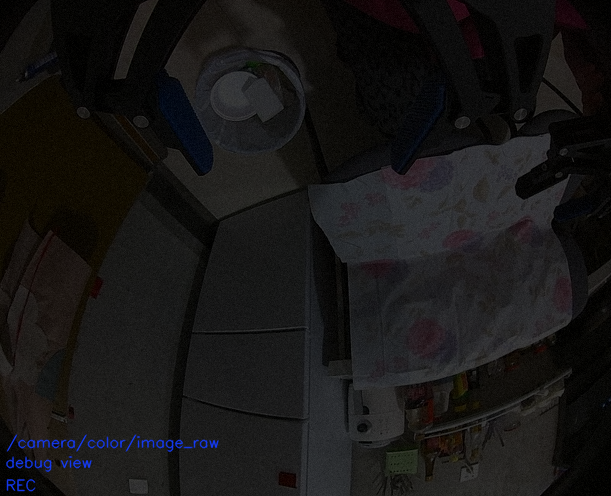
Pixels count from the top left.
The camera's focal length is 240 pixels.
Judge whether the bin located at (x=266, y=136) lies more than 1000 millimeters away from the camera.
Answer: Nope.
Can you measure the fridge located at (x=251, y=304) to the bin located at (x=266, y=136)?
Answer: 532 millimeters
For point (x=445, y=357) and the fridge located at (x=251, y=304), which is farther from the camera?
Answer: The fridge located at (x=251, y=304) lies farther out.
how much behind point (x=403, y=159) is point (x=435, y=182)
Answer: The gap is 301 millimeters.
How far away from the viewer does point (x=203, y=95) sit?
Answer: The depth is 456 millimeters.
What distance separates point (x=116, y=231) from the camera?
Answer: It's 639 millimeters away.
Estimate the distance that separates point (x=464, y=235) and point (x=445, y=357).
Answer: That's roughly 336 millimeters.
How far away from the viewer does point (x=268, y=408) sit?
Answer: Around 518 millimeters.
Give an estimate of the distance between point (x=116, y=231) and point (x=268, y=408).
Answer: My estimate is 757 millimeters.
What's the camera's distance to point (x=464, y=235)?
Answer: Estimated at 529 millimeters.
